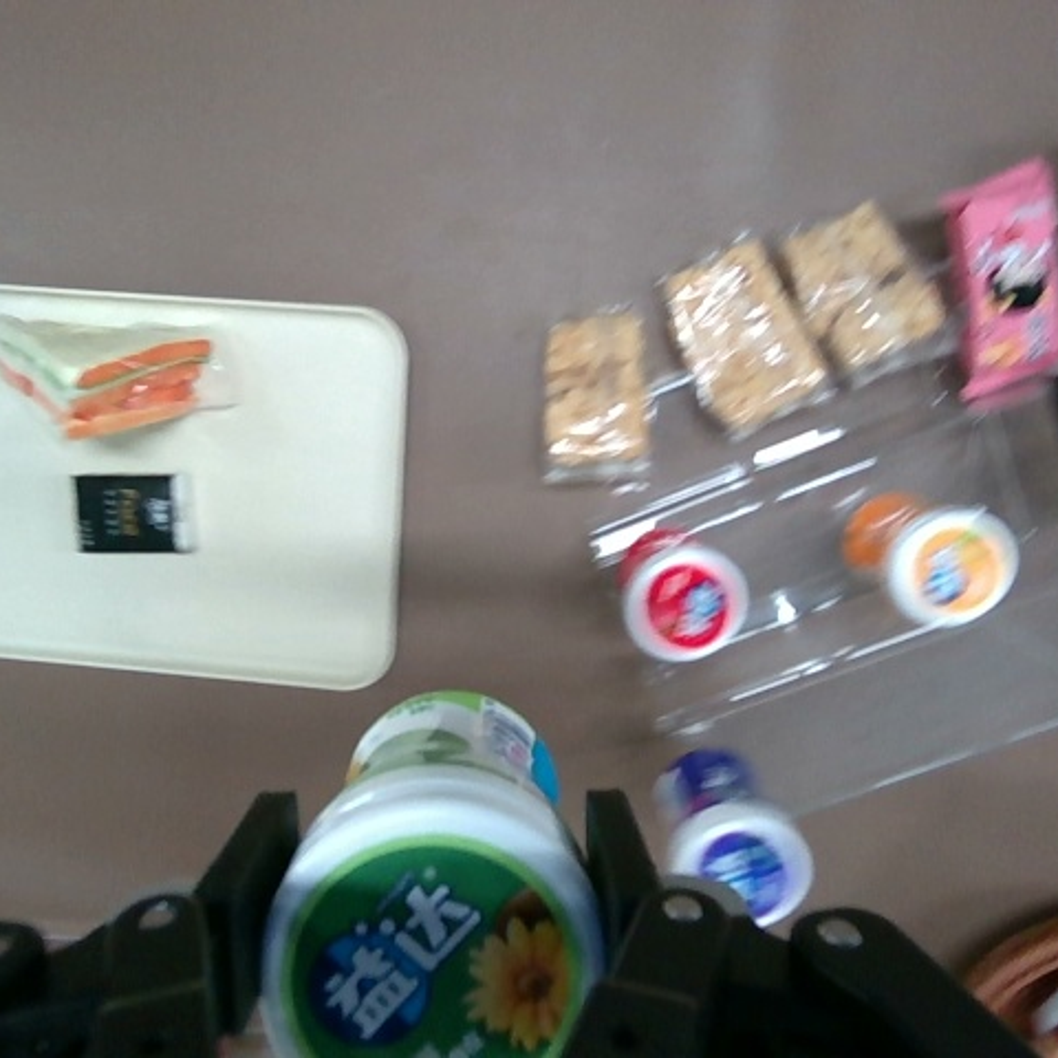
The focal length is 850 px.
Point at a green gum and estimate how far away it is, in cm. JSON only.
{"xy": [435, 918], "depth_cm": 12.4}
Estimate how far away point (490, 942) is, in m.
0.124
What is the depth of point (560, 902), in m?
0.125
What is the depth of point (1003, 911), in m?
0.612
